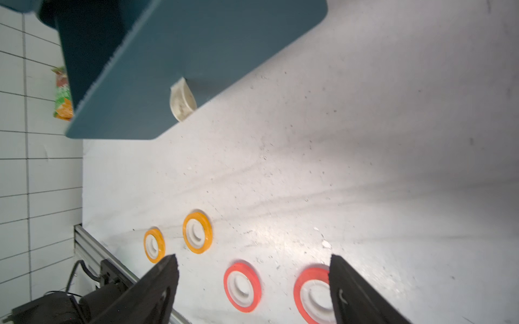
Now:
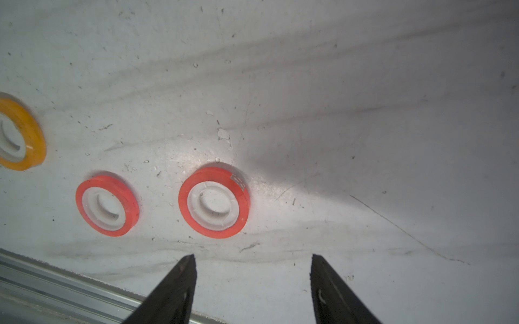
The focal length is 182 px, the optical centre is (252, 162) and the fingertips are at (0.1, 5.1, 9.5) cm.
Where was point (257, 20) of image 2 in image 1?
[346, 176]
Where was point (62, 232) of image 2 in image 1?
[206, 300]
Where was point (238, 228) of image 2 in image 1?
out of view
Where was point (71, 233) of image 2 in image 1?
[212, 302]
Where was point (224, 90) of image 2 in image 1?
[326, 215]
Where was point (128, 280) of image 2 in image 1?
out of view
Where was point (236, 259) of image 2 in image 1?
out of view
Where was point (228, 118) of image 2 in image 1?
[330, 233]
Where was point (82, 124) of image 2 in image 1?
[235, 228]
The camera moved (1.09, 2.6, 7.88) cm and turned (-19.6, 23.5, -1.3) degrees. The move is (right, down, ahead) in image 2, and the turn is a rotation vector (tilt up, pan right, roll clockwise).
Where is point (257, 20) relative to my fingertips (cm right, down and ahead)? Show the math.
In image 1: (346, 176)
Lens distortion: small, but non-square pixels can throw off triangulation
Estimated depth: about 10.0 cm
Right of the camera: about 0.2 cm
Down from the camera: about -7.3 cm
Offset = (right, down, depth) - fingertips = (0.2, -7.3, 10.0) - (0.1, 5.1, 9.5) = (0.1, -12.4, 0.5) cm
Is that point where the fingertips would close? no
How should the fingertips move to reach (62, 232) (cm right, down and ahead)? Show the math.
In image 1: (206, 300)
Lens distortion: small
Without the rotation = (206, 300) rotated by (19.6, -23.5, 1.3) degrees = (127, 234)
Disparity in x = 127 - 62 = 65 px
Pixels from centre = 127 - 252 = -125 px
Depth = (focal length * move right - pixels from centre * move ahead) / disparity = (182 * 1.09 - (-125) * 7.88) / 65 = (198.38 - (-985)) / 65 = 1183.38 / 65 = 18.2 cm
Right of the camera: about -19.1 cm
Down from the camera: about 6.6 cm
Offset = (right, down, depth) - fingertips = (-19.1, 6.6, 18.2) - (0.1, 5.1, 9.5) = (-19.2, 1.5, 8.7) cm
Is that point where the fingertips would close? no
